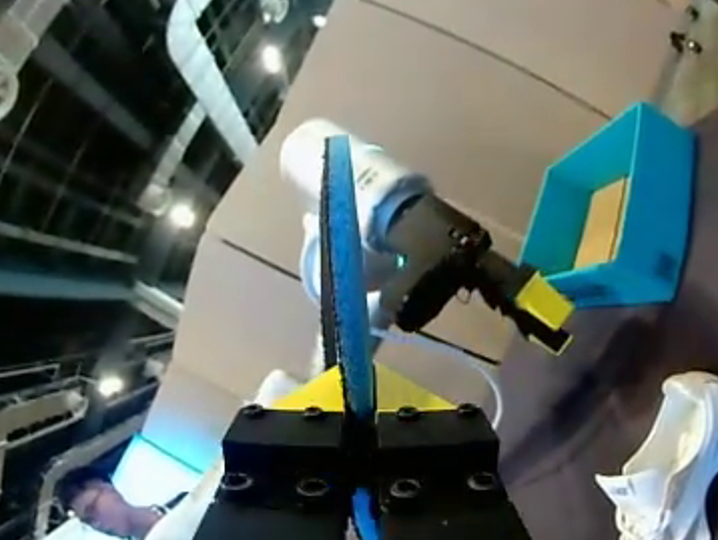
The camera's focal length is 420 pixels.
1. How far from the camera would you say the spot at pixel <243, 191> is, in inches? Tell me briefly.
From the viewpoint of this photo, the spot at pixel <243, 191> is 74.6in away.
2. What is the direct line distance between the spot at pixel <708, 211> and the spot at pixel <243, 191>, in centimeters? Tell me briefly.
Going straight from the spot at pixel <708, 211> to the spot at pixel <243, 191> covers 180.0cm.
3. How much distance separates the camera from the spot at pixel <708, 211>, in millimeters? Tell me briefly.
Seen from the camera, the spot at pixel <708, 211> lies at a depth of 480mm.
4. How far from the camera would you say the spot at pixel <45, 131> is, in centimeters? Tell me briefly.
The distance between the lens and the spot at pixel <45, 131> is 379.7cm.
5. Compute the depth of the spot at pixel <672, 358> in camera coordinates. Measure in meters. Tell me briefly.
The distance from the camera to the spot at pixel <672, 358> is 0.472m.
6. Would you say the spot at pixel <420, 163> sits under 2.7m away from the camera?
Yes.
